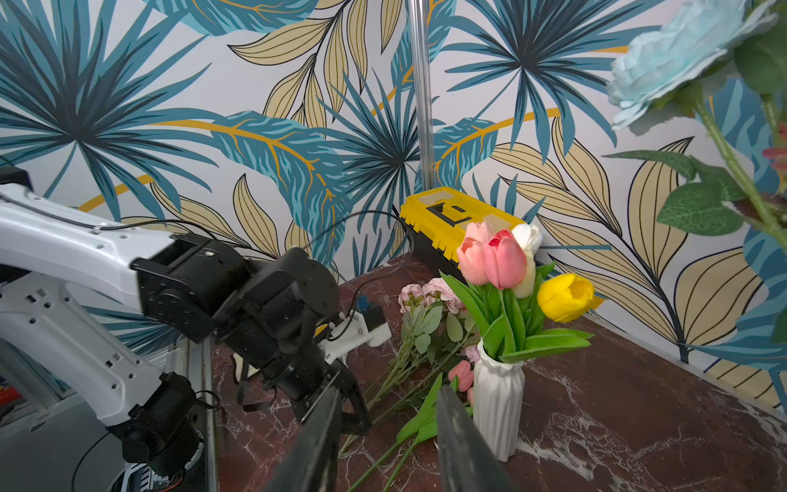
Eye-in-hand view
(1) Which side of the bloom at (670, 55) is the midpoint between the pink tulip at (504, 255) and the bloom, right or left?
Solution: Left
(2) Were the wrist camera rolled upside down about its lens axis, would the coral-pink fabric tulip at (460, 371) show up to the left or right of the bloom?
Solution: Right
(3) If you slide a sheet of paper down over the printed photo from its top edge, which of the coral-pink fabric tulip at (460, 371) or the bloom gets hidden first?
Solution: The bloom
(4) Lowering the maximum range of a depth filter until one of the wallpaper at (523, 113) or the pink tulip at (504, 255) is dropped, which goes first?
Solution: The wallpaper
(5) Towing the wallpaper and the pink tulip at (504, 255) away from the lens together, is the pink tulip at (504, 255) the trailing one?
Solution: Yes
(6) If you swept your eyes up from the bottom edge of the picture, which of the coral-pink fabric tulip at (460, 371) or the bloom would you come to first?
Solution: The coral-pink fabric tulip
